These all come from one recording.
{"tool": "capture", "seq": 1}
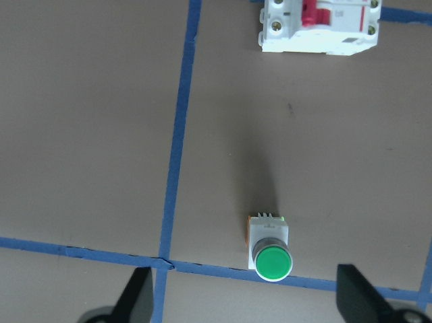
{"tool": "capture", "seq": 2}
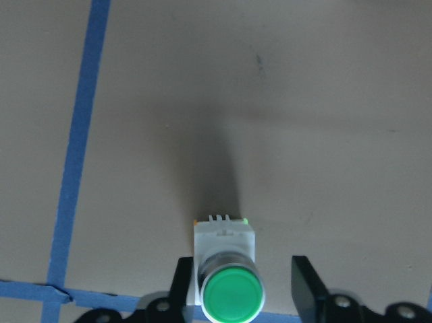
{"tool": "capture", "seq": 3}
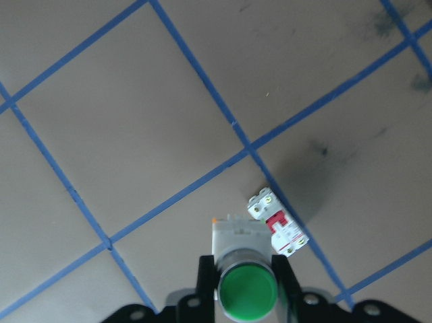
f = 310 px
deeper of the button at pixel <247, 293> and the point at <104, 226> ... The point at <104, 226>
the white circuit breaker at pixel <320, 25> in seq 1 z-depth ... 0.194 m
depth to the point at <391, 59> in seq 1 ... 0.260 m
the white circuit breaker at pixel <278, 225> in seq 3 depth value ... 0.363 m
